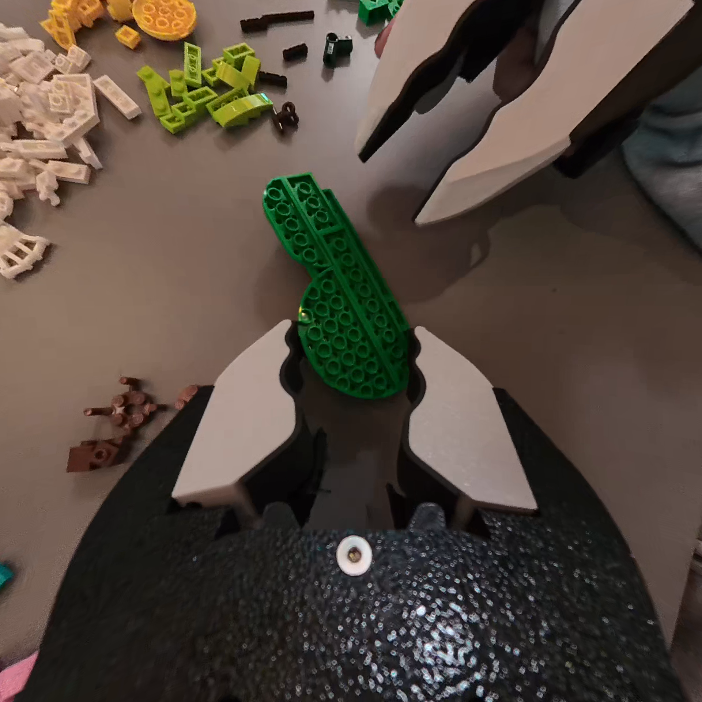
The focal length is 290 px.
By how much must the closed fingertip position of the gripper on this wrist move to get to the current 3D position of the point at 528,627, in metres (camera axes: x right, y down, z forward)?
(0.025, 0.050, -0.101)

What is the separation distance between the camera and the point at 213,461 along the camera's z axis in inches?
2.68

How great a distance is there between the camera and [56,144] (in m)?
0.136

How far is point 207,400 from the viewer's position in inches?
3.34

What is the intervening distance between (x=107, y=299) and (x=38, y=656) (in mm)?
134

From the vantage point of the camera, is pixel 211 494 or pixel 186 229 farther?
pixel 186 229

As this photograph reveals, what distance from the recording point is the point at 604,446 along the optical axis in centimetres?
15.8

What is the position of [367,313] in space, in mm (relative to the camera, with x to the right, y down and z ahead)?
(8, -17, 137)

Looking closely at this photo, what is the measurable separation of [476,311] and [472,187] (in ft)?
0.223

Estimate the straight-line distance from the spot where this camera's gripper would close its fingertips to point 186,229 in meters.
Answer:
0.097

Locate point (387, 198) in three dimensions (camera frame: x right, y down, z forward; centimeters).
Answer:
(2.0, -8.7, 16.7)

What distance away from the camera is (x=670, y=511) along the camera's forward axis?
15.6 centimetres

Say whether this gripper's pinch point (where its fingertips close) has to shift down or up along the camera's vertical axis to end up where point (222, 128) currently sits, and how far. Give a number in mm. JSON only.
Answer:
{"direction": "up", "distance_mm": 111}

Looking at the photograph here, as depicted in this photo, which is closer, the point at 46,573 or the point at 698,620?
the point at 46,573

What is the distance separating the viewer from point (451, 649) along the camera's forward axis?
4.0cm

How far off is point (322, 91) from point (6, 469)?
241 millimetres

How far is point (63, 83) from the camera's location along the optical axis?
0.141m

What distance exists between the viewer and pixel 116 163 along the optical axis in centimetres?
14.8

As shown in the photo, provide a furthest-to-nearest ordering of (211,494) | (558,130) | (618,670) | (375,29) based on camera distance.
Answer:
(375,29) → (558,130) → (211,494) → (618,670)

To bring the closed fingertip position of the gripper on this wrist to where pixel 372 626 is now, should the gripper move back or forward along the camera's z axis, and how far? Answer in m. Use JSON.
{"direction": "back", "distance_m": 0.101}

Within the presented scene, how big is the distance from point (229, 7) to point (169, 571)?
275 millimetres

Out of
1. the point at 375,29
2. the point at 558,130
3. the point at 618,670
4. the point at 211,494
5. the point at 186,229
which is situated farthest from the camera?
the point at 375,29

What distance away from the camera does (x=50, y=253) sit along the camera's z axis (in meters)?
0.136

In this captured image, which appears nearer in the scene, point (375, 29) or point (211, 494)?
point (211, 494)

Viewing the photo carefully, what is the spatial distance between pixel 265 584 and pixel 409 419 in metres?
0.048

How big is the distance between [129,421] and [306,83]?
0.205 m

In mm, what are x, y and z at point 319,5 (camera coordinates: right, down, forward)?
(-20, -217, 185)
